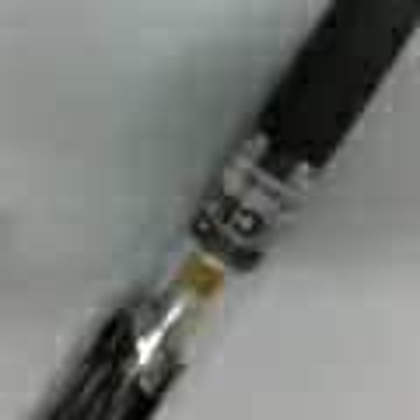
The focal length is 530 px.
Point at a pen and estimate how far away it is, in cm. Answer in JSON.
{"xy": [127, 369], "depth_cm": 8.3}
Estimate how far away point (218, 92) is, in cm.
7.8
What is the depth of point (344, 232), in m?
0.086
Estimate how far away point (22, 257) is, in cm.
8.6
